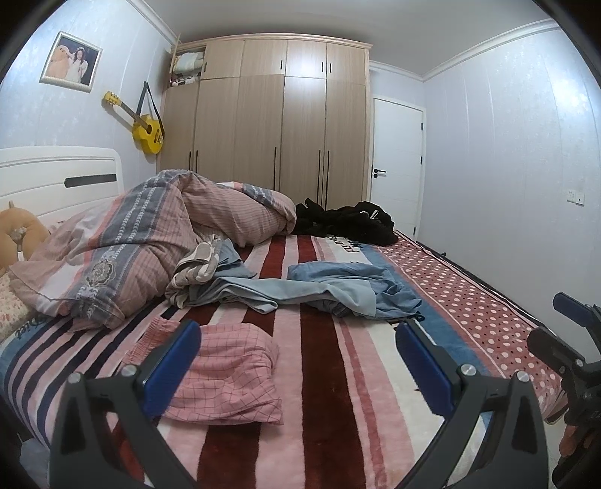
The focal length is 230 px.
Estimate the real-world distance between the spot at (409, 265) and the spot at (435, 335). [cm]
49.8 centimeters
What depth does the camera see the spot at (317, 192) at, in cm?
218.9 centimeters
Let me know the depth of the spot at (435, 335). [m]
0.432 meters
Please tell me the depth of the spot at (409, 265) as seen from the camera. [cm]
88.6 centimeters
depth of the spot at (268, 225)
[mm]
1086 millimeters
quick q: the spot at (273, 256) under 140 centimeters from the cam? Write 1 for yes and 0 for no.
1
